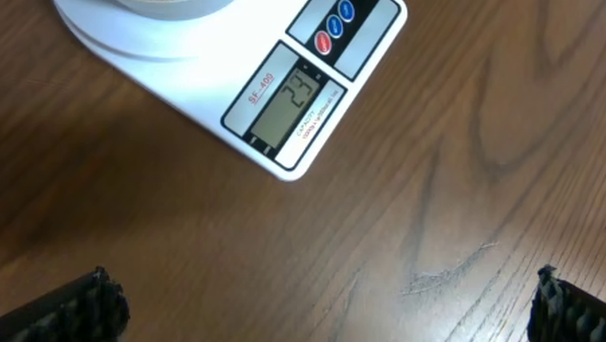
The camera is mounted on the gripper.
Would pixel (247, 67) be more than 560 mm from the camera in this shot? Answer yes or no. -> no
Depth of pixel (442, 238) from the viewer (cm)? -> 29.5 cm
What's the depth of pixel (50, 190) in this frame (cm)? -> 28.0 cm
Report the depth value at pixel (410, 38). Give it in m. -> 0.311 m
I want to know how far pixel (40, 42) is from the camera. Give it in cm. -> 29.0 cm
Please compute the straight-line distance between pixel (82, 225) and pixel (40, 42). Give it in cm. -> 12.3 cm
